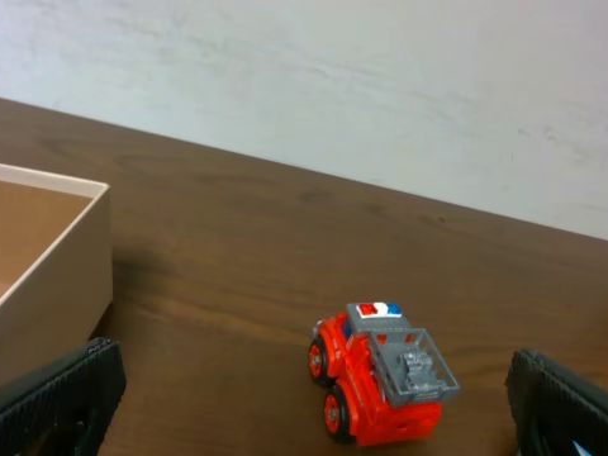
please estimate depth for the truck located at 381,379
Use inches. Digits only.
9

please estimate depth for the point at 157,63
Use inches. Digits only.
21

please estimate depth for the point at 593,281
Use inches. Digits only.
20

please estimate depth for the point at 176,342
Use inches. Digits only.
12

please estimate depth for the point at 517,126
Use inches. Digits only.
21

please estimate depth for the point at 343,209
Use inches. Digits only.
21

